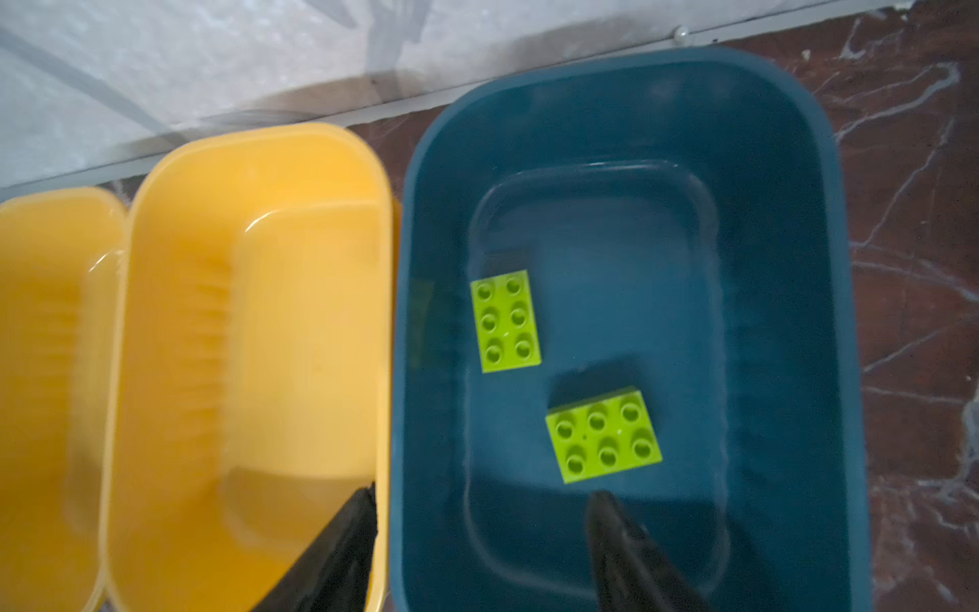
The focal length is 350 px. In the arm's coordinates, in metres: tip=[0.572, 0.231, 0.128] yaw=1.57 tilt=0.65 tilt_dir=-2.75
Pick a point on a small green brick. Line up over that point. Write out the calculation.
Small green brick: pixel (603, 436)
Going straight down, the gripper lands at: (524, 427)
Gap right in the image ≈ 0.041 m
Gap up in the image ≈ 0.001 m
Image right, in the arm's axes = (cos(yaw), sin(yaw)) = (cos(1.57), sin(1.57)) = (0.001, 1.000)
Image up, in the arm's axes = (-sin(yaw), cos(yaw)) = (-1.000, 0.001)
Move = gap right × image right + gap up × image up = 0.041 × (0.001, 1.000) + 0.001 × (-1.000, 0.001) = (-0.001, 0.041) m
New position = tip + move = (0.572, 0.231) + (-0.001, 0.041) = (0.571, 0.272) m
Distance to move = √((-0.001)² + 0.041²) = 0.041 m
Lined up already (within 0.02 m)? 0.041 ≥ 0.02, so no
